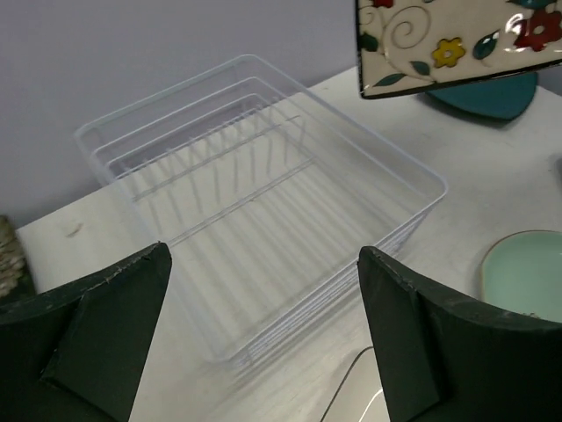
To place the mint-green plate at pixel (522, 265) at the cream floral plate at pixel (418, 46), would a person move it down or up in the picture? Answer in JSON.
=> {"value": "up"}
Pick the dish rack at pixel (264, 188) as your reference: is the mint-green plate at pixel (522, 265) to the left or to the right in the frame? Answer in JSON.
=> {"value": "right"}
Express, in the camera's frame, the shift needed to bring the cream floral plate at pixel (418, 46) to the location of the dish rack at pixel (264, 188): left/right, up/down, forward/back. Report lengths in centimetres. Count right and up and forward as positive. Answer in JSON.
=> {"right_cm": -18.1, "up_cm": -15.5, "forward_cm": 13.5}
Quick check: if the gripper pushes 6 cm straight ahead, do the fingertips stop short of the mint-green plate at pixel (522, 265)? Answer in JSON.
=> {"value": true}
